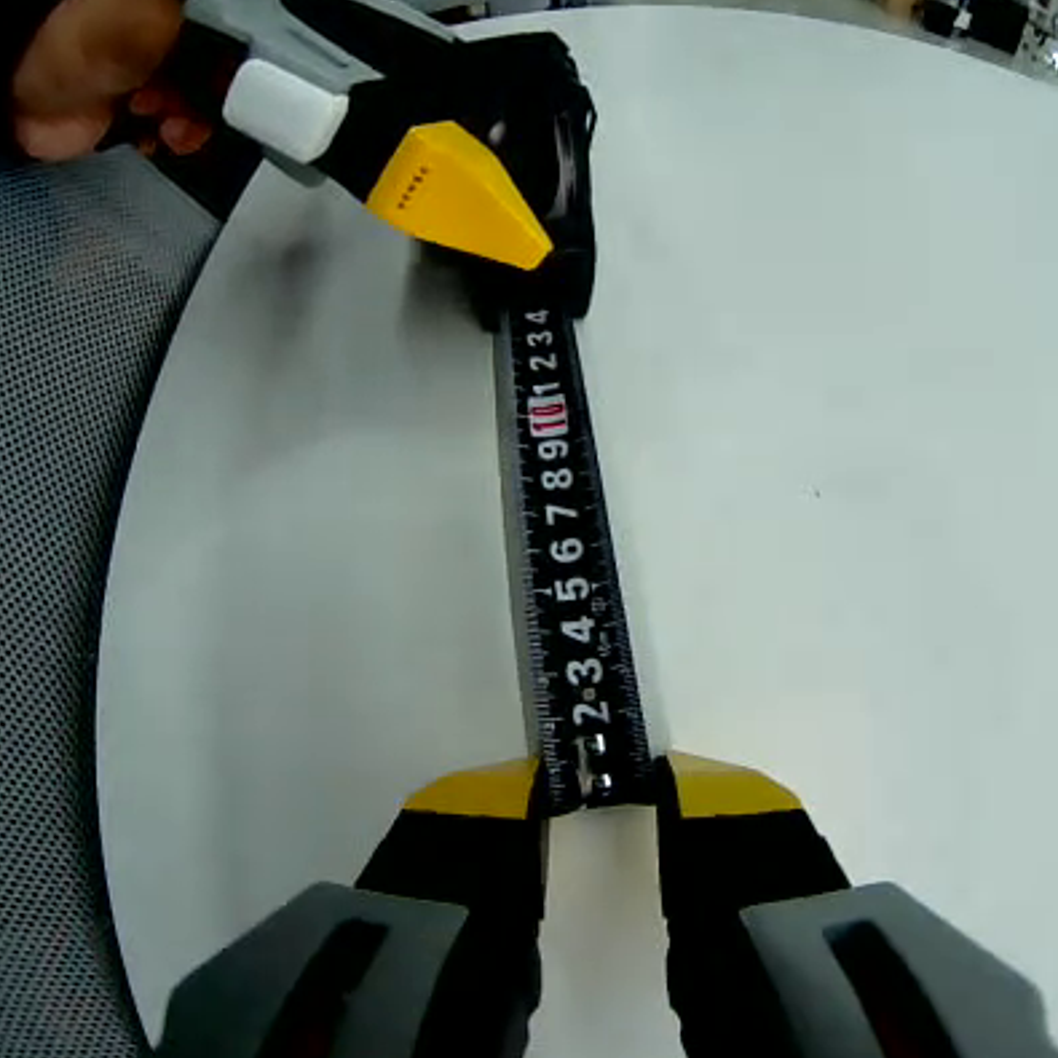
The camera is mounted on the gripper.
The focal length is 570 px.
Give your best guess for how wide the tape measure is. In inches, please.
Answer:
1.0
